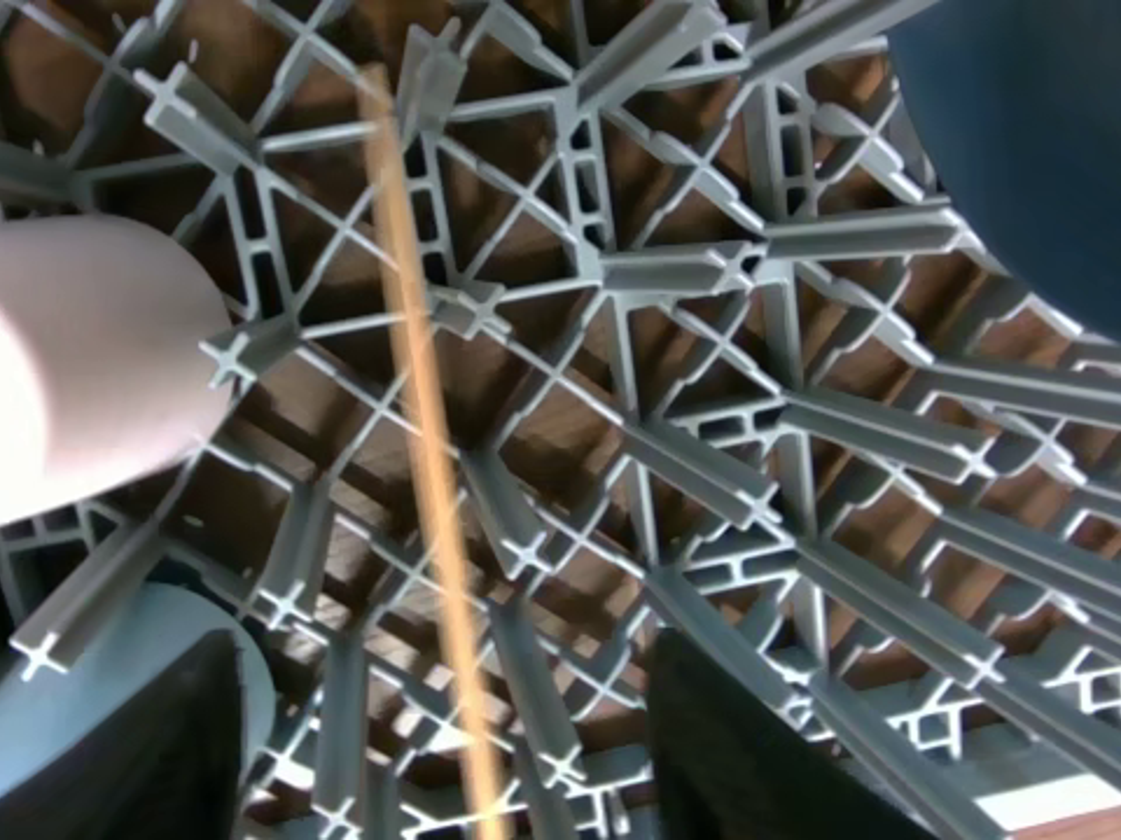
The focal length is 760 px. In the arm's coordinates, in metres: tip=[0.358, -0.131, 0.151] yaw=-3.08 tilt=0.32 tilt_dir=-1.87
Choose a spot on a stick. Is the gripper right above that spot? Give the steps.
Stick: at (381, 173)
Going straight down, the gripper lands at: (399, 460)
Offset right in the image ≈ -0.005 m
Offset up in the image ≈ 0.087 m
Image right, in the arm's axes = (cos(yaw), sin(yaw)) = (cos(-3.08), sin(-3.08)) = (-0.998, -0.062)
Image up, in the arm's axes = (-sin(yaw), cos(yaw)) = (0.062, -0.998)
Move = offset right * image right + offset up * image up = -0.005 * (-0.998, -0.062) + 0.087 * (0.062, -0.998) = (0.010, -0.087) m
Target = tip + move = (0.358, -0.131) + (0.010, -0.087) = (0.368, -0.218) m
Length of the move = sqrt(0.010^2 + (-0.087)^2) = 0.088 m
Lined up (within 0.02 m)? 0.088 >= 0.02, so no
